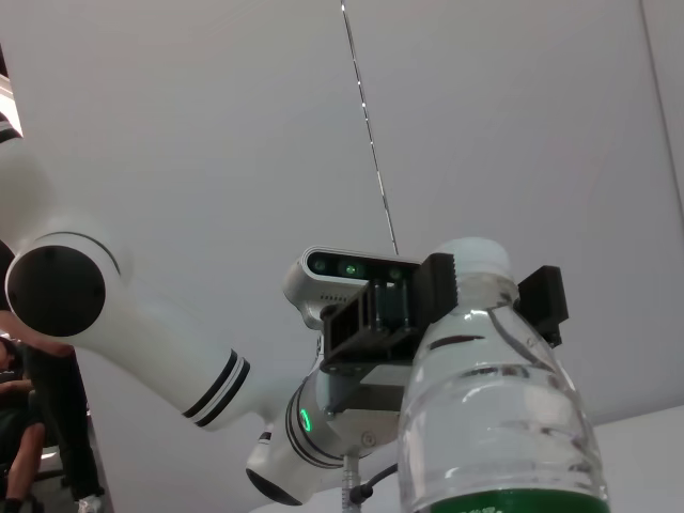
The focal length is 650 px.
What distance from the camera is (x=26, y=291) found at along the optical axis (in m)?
0.390

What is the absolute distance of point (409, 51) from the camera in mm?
778

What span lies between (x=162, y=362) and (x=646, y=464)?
0.513m

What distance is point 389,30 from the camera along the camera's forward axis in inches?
30.52

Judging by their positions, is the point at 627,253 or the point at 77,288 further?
the point at 627,253

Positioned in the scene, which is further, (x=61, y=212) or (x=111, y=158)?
(x=111, y=158)

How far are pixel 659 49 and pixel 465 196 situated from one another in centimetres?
29.2

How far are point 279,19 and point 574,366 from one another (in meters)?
0.552

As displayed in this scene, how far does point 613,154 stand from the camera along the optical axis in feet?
2.627

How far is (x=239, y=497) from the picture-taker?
775 mm

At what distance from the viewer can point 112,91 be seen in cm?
75.8

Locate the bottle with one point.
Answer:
(498, 416)

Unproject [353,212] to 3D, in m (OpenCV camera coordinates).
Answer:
(0.005, -0.056, 0.782)

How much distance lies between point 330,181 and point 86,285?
16.45 inches

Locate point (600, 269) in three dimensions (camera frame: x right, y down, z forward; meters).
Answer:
(0.310, 0.015, 0.806)

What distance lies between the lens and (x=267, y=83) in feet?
2.523

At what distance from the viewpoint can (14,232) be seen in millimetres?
395
